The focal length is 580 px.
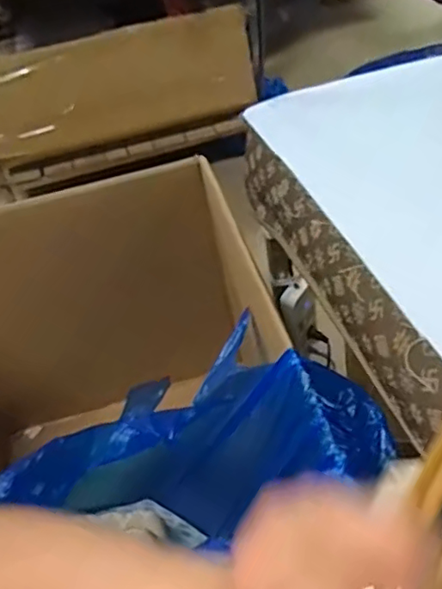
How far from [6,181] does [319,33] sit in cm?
133.3

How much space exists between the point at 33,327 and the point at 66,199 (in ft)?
1.012

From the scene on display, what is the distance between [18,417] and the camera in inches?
53.47

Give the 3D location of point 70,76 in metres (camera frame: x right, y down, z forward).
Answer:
(-0.422, -0.615, 1.744)

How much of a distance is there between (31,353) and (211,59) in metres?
1.044

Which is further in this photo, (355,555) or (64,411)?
(64,411)

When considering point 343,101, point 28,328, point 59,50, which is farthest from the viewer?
point 59,50

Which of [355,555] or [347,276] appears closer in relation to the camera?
[355,555]

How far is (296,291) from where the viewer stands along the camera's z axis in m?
0.998

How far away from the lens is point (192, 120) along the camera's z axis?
1869 millimetres

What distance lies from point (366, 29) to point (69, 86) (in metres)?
1.230

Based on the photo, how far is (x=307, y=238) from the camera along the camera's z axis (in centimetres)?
66.5

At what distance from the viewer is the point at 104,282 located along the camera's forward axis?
51.82 inches

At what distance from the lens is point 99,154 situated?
6.224 feet

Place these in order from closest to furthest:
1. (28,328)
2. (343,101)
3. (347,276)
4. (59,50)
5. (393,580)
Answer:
(393,580), (347,276), (343,101), (28,328), (59,50)

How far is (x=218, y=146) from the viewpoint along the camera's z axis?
1914mm

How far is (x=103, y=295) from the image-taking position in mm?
1329

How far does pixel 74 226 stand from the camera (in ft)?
3.946

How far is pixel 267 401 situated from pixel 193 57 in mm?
1348

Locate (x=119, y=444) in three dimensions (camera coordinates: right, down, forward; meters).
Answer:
(-0.170, 0.256, 0.995)

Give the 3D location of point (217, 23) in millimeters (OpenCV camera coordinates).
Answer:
(-3, -785, 1750)

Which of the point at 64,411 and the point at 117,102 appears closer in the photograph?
the point at 64,411

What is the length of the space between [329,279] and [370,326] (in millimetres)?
89
